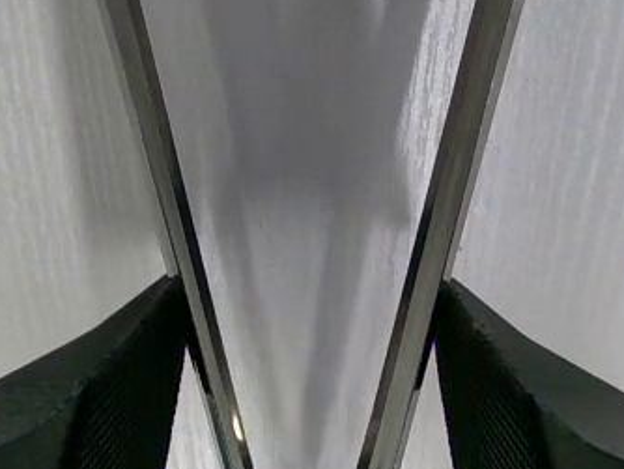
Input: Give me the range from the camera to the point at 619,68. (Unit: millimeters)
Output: roughly 148 mm
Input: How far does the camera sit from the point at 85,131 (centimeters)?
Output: roughly 14.6 cm
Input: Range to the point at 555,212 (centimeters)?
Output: roughly 16.3 cm
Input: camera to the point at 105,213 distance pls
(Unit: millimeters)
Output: roughly 155 mm
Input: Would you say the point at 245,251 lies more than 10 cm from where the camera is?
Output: yep
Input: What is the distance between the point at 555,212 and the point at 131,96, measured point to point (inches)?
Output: roughly 3.7 in
